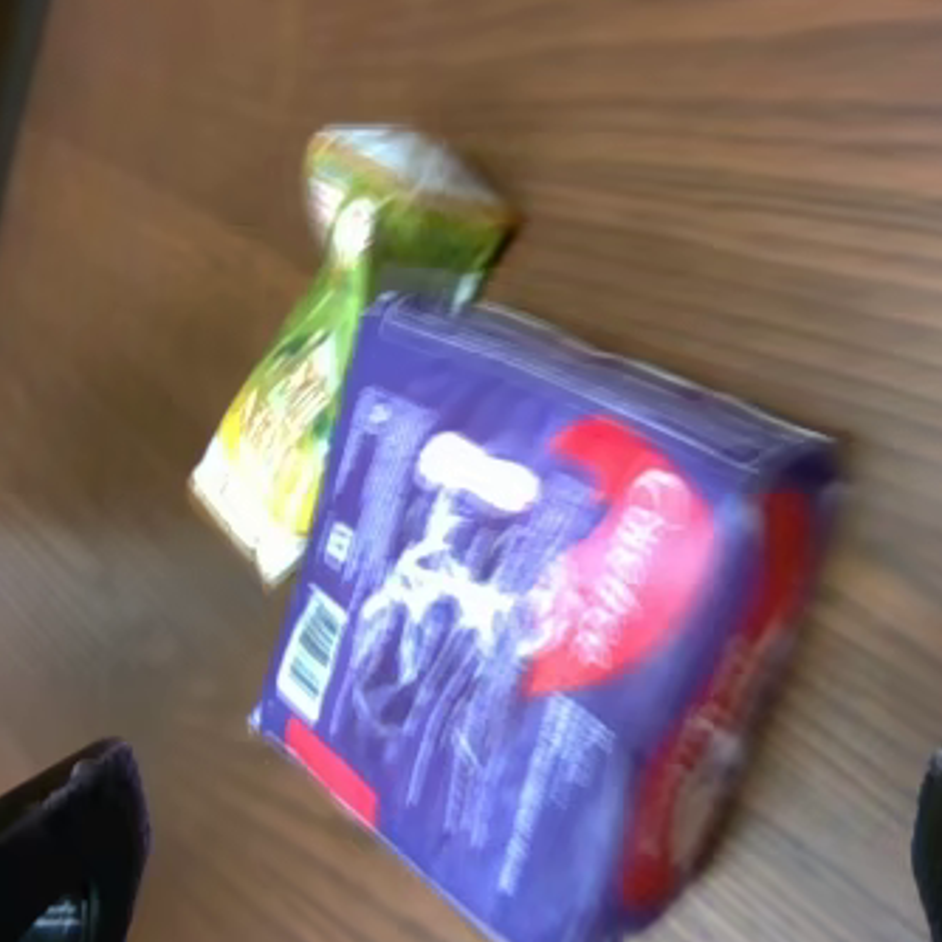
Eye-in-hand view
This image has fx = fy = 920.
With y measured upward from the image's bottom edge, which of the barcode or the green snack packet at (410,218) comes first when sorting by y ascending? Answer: the barcode
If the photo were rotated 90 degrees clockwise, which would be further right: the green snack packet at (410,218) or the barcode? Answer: the green snack packet
